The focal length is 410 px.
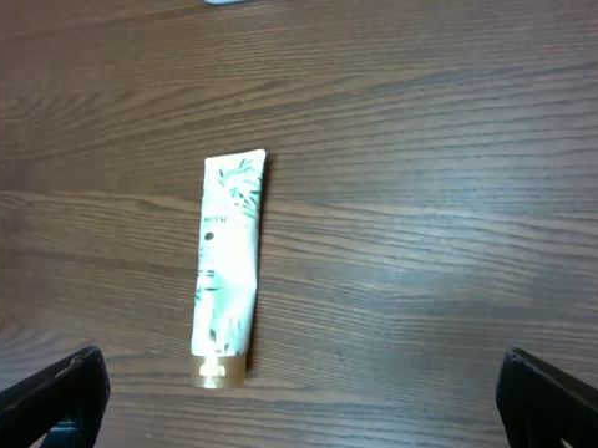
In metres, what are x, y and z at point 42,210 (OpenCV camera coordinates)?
(-0.311, -0.016, 0.489)

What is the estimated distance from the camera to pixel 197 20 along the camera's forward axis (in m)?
0.44

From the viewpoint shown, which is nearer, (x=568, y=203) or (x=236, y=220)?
(x=568, y=203)

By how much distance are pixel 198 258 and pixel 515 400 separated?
35.5 centimetres

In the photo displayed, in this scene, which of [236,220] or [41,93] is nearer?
[236,220]

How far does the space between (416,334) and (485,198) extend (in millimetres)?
124

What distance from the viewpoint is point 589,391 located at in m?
0.07

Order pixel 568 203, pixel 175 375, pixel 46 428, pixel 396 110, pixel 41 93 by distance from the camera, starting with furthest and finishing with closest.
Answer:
pixel 41 93 > pixel 175 375 > pixel 396 110 > pixel 568 203 > pixel 46 428

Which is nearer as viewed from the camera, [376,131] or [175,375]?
[376,131]

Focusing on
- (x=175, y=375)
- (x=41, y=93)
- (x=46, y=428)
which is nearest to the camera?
(x=46, y=428)

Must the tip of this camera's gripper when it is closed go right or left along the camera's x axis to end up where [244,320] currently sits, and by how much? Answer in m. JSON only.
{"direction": "left", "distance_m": 0.049}

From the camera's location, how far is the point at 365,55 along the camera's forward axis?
0.37 meters

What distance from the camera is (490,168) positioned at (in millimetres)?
326

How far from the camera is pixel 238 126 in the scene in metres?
0.41

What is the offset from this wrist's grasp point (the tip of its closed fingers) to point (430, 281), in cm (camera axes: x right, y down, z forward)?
(10.8, 1.3, 23.8)

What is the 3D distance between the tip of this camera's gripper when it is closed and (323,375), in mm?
279

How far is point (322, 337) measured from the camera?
35.9 centimetres

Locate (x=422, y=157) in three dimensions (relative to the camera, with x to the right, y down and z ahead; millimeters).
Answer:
(106, -57, 345)

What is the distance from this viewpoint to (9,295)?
0.49m

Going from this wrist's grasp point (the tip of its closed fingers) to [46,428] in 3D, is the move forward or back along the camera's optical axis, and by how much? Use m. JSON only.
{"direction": "back", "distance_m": 0.021}

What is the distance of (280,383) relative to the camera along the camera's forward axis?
367mm

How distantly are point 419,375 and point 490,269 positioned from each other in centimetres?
10.3

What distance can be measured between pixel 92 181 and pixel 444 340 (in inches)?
16.12

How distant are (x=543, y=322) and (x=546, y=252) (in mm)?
54

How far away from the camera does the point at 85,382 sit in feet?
0.28

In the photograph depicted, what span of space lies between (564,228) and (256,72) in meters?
0.31

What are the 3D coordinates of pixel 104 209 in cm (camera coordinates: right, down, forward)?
(-22.1, -1.6, 45.7)
